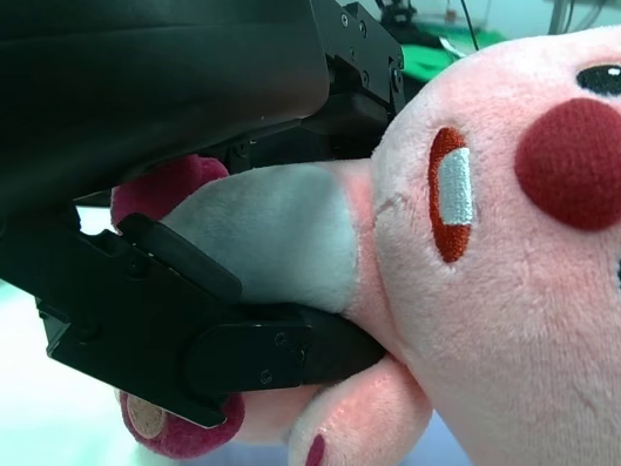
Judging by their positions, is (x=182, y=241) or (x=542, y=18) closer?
(x=182, y=241)

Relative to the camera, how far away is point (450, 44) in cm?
98.3

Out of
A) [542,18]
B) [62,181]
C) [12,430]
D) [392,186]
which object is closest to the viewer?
[62,181]

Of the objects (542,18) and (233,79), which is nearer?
(233,79)

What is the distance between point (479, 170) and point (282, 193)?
0.041 meters

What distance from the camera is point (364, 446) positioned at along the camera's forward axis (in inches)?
3.72

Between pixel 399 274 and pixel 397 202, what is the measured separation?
1.4cm

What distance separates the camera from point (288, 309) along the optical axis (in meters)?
0.097

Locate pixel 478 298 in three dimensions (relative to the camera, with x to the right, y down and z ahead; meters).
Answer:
(0.030, 0.012, 0.082)

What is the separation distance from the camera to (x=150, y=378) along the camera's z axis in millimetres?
84

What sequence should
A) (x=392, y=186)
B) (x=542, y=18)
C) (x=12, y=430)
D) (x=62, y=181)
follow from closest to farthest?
(x=62, y=181) → (x=392, y=186) → (x=12, y=430) → (x=542, y=18)

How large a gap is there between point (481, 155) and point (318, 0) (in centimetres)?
5.1

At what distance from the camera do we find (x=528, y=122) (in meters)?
0.081

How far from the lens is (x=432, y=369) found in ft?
0.302

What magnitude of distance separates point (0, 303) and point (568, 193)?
1.152ft

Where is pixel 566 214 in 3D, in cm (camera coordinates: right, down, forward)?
(4.3, -0.3, 7.5)

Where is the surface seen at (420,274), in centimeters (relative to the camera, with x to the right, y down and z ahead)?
(2.1, 0.8, 8.9)

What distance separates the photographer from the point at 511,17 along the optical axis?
187.8cm

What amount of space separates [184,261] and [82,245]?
0.017 metres

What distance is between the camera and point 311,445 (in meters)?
0.095

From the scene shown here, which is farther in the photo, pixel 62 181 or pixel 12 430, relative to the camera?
pixel 12 430

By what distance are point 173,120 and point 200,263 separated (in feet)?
0.096

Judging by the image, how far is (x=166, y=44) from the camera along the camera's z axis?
0.218 ft
